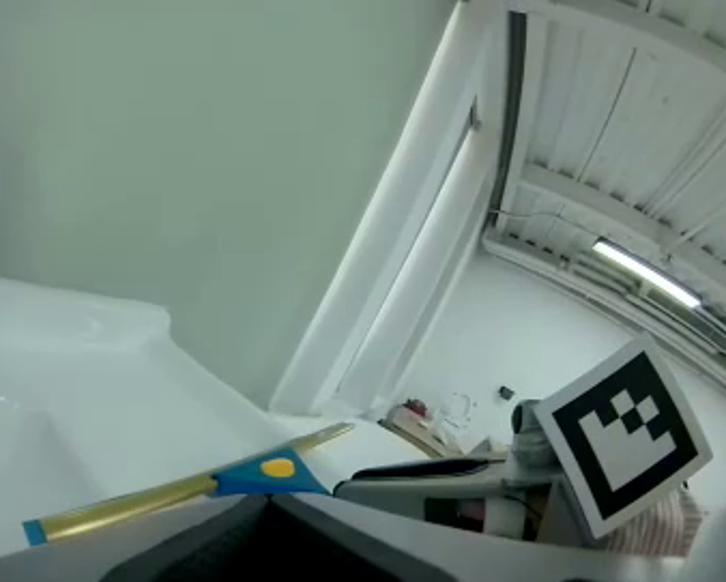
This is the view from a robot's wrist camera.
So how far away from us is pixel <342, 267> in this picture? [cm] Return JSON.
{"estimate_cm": 114.4}
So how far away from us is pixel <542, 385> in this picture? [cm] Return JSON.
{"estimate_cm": 355.4}
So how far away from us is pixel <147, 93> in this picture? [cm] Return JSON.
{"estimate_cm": 36.0}
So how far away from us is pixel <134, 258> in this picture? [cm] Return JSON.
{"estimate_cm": 43.0}
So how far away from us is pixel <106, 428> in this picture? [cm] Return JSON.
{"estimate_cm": 19.4}
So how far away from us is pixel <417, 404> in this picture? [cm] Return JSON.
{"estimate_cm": 346.0}
